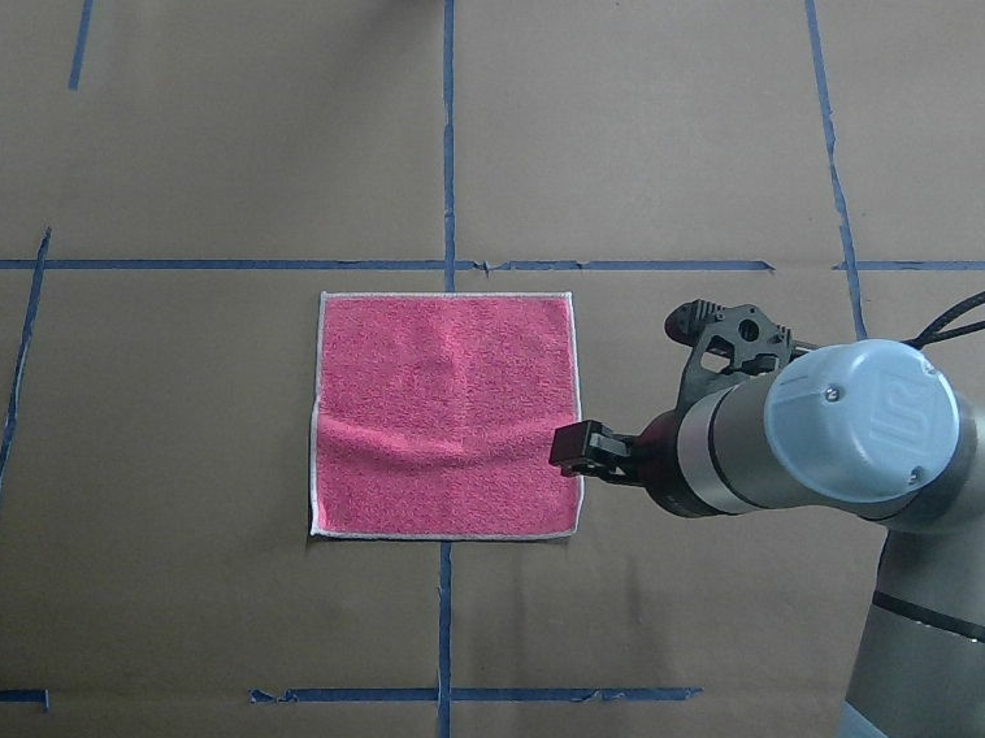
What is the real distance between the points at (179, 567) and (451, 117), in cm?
52.6
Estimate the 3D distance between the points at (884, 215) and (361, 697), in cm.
69.0
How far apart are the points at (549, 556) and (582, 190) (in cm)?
37.5
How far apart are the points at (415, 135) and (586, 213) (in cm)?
19.8
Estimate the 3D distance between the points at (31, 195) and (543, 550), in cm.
62.3
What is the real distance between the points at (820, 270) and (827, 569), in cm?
29.3
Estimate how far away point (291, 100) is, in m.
0.97
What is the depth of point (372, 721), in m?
0.75
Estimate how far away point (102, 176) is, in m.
0.93
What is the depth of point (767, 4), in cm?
101.9
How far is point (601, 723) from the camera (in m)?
0.75
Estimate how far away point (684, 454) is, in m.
0.55
